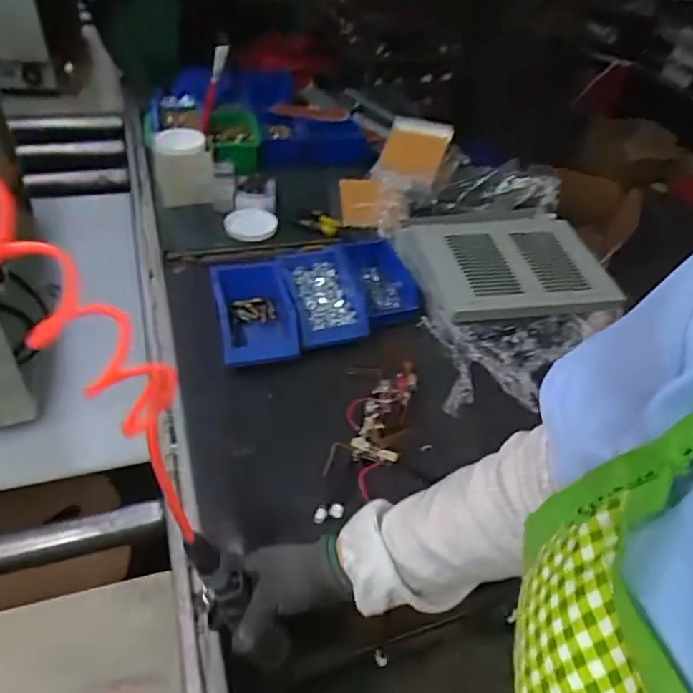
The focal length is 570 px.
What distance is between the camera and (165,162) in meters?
1.122

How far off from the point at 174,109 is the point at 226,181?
0.341 meters

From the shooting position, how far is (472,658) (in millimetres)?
1048

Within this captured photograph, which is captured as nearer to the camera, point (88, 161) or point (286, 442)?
point (286, 442)

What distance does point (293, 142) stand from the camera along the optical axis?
1.345 m

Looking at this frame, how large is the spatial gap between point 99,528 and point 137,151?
3.176 feet

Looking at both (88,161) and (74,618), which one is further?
(88,161)

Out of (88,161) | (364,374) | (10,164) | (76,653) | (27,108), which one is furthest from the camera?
(27,108)

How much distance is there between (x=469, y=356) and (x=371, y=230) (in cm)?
39.7

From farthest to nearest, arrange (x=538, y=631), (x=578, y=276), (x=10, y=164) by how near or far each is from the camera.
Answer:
(x=10, y=164), (x=578, y=276), (x=538, y=631)

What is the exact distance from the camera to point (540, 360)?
92.6 centimetres

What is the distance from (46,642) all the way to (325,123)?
4.049 ft

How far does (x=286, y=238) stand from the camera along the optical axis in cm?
113.4

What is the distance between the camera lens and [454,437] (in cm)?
82.6

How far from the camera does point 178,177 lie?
1129 mm

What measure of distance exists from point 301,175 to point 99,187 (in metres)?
0.460

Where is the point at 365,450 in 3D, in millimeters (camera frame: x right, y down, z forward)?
(26, 140, 767)

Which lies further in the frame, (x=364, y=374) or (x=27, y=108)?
(x=27, y=108)

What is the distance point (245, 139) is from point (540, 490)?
3.881ft

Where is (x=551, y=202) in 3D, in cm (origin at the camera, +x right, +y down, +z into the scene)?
(43.0, -30.2, 119.4)

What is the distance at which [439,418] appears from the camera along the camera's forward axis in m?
0.851

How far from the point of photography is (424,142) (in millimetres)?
1312

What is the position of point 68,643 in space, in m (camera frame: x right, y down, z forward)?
(-0.289, 0.308, 0.592)
